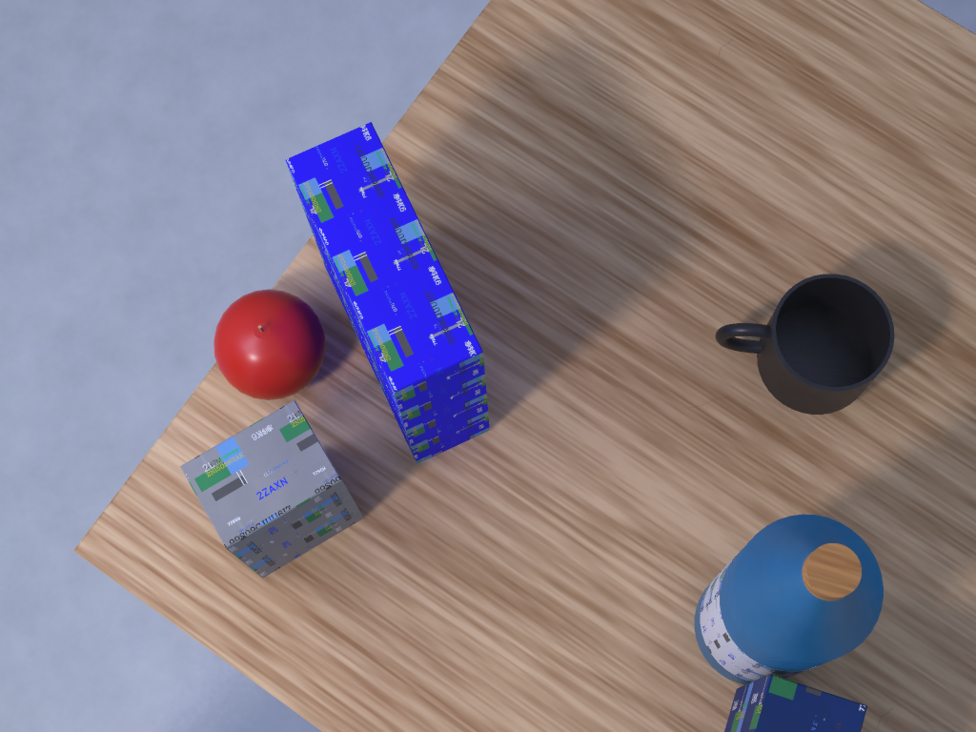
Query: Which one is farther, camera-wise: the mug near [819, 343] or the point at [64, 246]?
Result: the point at [64, 246]
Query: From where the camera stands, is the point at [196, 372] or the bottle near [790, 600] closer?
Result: the bottle near [790, 600]
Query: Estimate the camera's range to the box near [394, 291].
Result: roughly 1.0 meters
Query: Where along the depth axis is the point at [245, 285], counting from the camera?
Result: roughly 2.0 meters
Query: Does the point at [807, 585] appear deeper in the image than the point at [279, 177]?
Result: no
